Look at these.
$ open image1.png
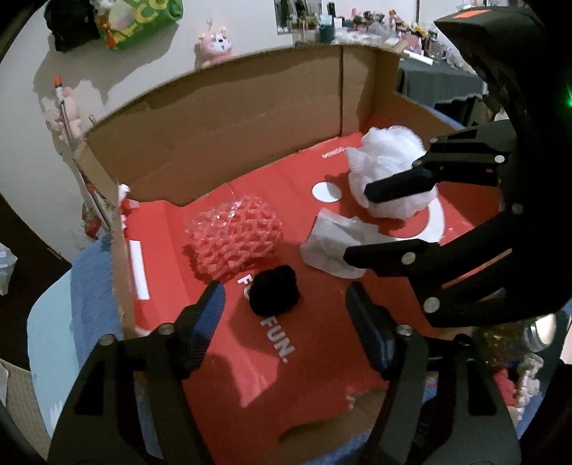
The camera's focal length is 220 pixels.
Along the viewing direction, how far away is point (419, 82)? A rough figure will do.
0.57 metres
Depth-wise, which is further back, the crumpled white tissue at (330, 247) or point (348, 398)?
the crumpled white tissue at (330, 247)
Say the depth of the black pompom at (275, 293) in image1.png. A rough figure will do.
0.15 metres
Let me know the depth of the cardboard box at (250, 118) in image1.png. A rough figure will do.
0.21 metres
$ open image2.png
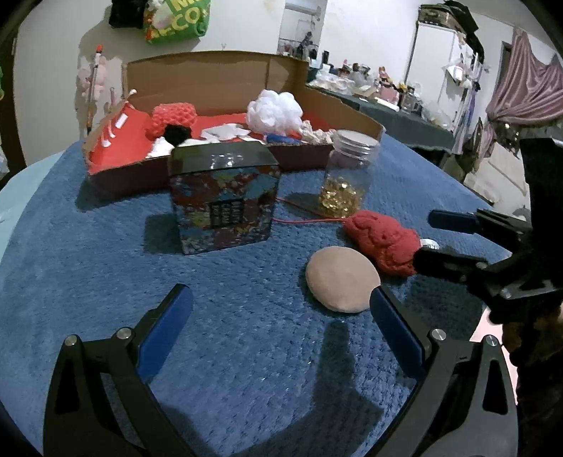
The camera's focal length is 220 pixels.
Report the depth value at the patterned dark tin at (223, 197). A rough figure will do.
0.13 metres
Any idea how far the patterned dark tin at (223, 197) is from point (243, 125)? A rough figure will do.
0.28 metres
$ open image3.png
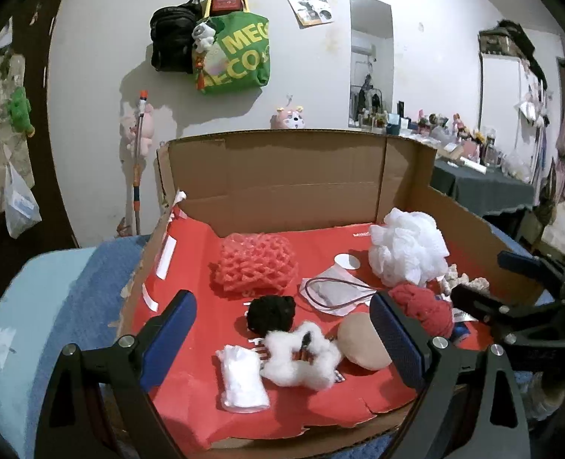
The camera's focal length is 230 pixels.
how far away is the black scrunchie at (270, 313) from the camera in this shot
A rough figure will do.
0.17 metres
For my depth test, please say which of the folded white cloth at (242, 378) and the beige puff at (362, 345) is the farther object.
the beige puff
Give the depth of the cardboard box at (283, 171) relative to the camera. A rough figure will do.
0.28 metres
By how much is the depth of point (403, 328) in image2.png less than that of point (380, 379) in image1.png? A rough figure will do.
0.04 metres
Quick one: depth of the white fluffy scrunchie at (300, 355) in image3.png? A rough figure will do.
0.15 metres
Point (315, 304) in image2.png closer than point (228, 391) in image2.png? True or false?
false
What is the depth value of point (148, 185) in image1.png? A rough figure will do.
0.19 metres
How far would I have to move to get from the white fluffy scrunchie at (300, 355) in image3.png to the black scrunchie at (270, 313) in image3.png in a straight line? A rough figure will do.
0.04 metres
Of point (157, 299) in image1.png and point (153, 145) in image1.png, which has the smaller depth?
point (157, 299) in image1.png
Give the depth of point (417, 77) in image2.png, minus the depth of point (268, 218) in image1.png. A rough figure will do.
1.18 metres
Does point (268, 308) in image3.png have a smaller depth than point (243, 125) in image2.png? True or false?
true
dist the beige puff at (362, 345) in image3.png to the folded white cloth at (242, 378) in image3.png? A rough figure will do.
0.09 metres
